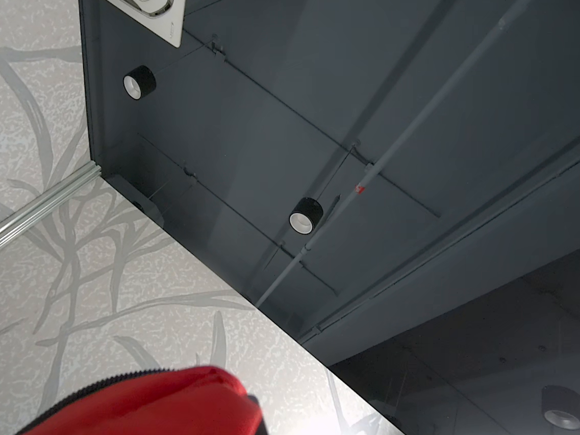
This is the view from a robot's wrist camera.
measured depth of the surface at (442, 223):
2.66 metres
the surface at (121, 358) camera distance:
0.67 metres
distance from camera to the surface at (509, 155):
2.36 metres
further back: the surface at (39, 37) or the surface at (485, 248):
the surface at (485, 248)
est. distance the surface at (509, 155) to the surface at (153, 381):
2.67 metres
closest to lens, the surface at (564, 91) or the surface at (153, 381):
the surface at (153, 381)
